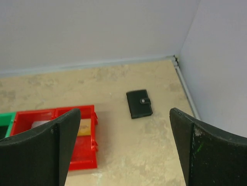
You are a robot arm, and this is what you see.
> 20 centimeters forward along the gripper axis — would that still leave it short of the card holder at (x=140, y=103)?
Yes.
> What's the left-right separation from the fingertips to the card holder at (x=140, y=103)?
Right by 5.2 centimeters.
